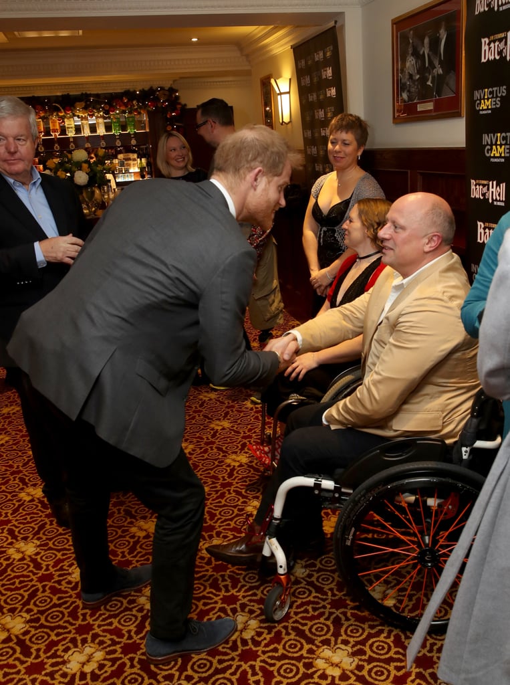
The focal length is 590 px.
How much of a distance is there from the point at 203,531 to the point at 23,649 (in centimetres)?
80

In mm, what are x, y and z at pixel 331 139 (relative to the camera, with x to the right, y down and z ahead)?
(469, -1249, 3633)

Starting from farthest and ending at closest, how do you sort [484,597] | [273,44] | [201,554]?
[273,44], [201,554], [484,597]

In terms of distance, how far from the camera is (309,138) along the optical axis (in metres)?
5.45

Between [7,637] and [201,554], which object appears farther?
[201,554]

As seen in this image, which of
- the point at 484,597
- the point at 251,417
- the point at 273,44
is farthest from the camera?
the point at 273,44

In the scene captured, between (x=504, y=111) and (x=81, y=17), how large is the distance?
3.12 meters

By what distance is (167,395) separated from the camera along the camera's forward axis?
5.22 feet

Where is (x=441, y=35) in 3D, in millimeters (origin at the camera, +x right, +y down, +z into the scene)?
(1059, -1745, 3352)

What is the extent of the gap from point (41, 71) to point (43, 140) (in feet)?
7.75

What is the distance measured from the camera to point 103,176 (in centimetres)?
442

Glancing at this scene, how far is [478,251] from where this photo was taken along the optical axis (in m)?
2.61

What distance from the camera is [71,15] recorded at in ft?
13.2

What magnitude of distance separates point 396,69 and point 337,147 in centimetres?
87

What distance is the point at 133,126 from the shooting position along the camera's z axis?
10023 millimetres

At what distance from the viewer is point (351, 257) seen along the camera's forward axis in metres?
2.75

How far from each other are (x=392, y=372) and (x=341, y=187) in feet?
6.93

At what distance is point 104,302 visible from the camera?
4.83ft

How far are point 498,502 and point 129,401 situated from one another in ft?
2.92

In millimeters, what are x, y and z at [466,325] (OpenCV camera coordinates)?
(584, -47, 1631)

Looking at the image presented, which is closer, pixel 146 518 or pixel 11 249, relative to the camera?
pixel 11 249

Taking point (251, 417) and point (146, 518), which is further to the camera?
point (251, 417)

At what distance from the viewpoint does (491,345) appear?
3.76ft
